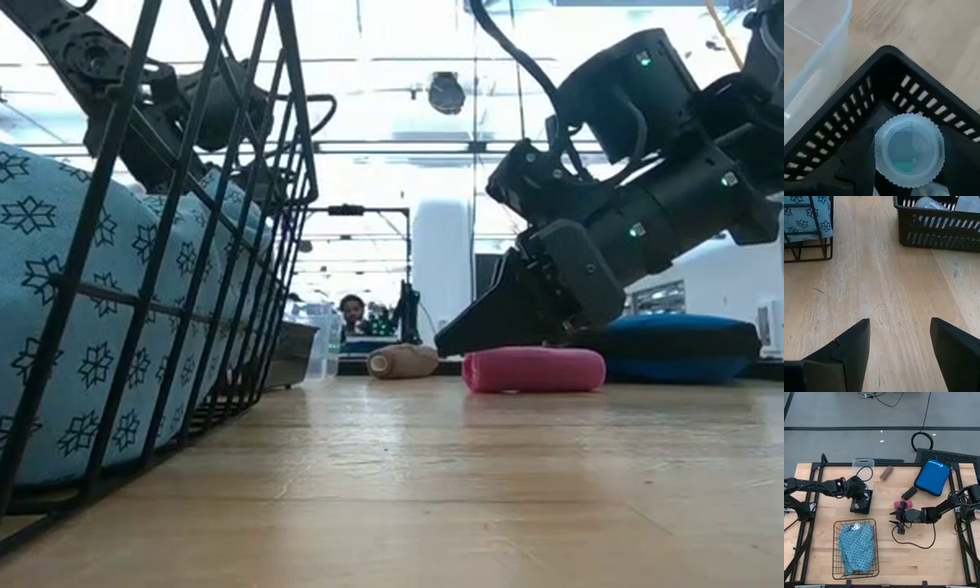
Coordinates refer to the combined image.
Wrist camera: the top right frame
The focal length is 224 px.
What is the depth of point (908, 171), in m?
0.098
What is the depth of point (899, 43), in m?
0.185
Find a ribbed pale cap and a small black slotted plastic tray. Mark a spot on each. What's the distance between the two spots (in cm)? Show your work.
Ribbed pale cap: pixel (909, 150), depth ≈ 9.9 cm
Small black slotted plastic tray: pixel (892, 69), depth ≈ 13.2 cm
Gap in the image plane ≈ 4.0 cm
Depth gap = 13.2 − 9.9 = 3.3 cm
Distance = √(gap in the image plane² + depth gap²) = √(4.0² + 3.3²) = 5.2 cm
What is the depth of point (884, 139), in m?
0.098
